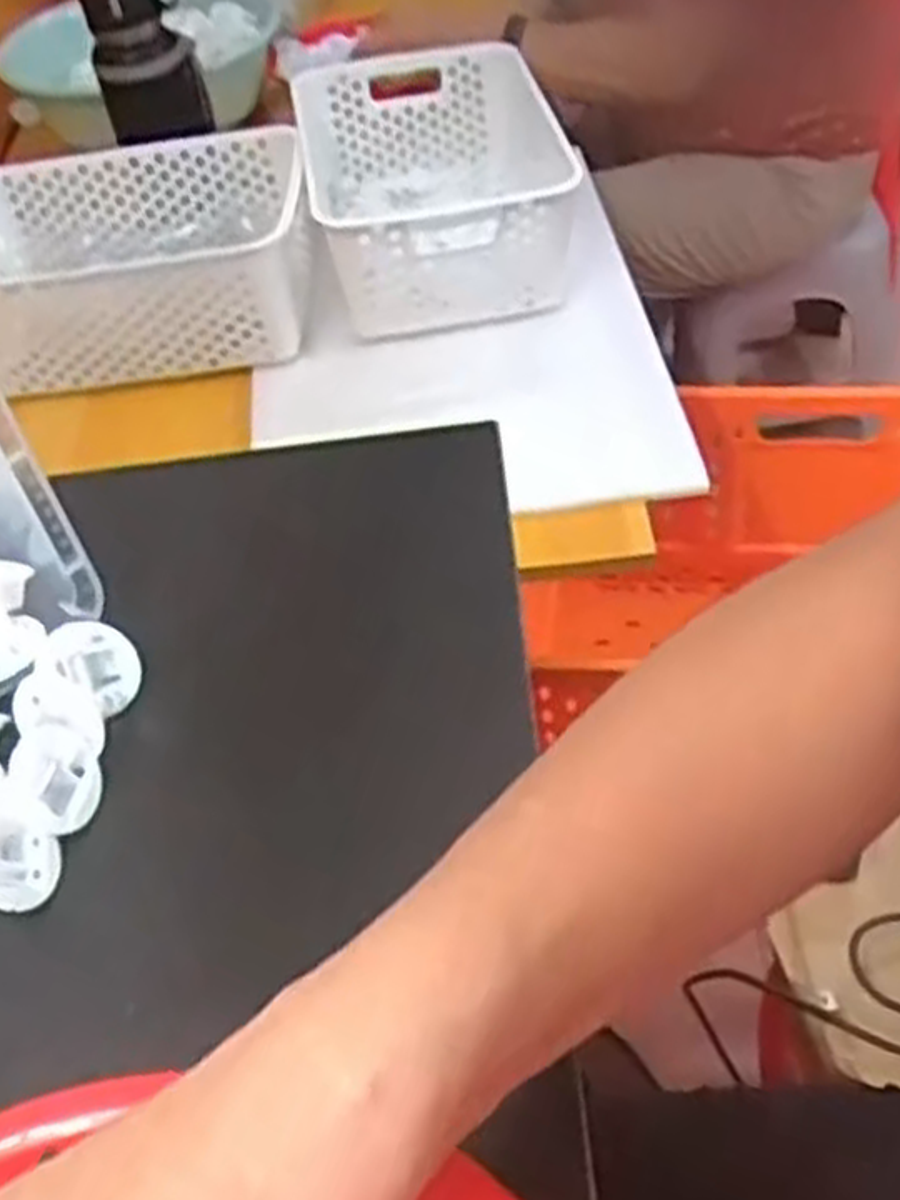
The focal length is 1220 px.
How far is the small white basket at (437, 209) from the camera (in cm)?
108.6
